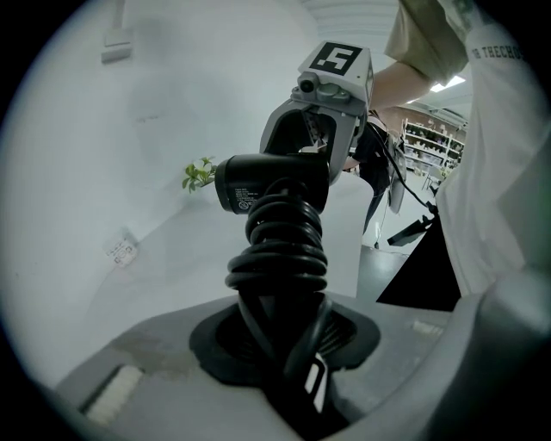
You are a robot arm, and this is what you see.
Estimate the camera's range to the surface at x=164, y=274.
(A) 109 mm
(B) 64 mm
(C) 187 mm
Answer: C
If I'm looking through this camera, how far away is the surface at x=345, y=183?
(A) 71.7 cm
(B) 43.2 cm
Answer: B
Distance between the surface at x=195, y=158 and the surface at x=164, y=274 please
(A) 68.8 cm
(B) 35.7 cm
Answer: B
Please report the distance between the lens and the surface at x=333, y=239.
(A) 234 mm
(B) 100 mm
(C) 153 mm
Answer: A
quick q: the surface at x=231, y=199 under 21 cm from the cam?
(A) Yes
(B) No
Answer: A
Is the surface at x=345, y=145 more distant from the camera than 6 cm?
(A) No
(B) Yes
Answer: B
